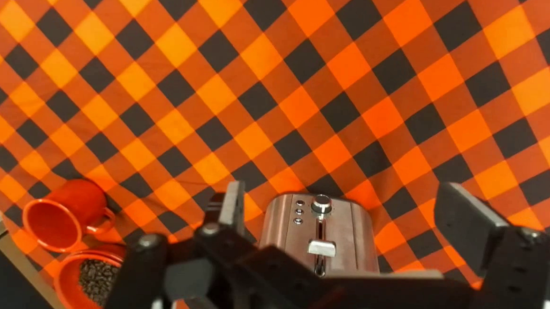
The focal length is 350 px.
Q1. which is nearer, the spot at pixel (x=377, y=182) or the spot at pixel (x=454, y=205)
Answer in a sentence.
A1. Comparing the spot at pixel (x=377, y=182) with the spot at pixel (x=454, y=205), the nearer to the camera is the spot at pixel (x=454, y=205).

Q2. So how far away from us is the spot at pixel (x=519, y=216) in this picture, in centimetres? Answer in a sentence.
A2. The depth of the spot at pixel (x=519, y=216) is 46.9 cm.

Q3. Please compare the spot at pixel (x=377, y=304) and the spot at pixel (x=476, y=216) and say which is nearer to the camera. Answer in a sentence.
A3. Looking at the spot at pixel (x=377, y=304) and the spot at pixel (x=476, y=216), the camera sits closer to the spot at pixel (x=377, y=304).

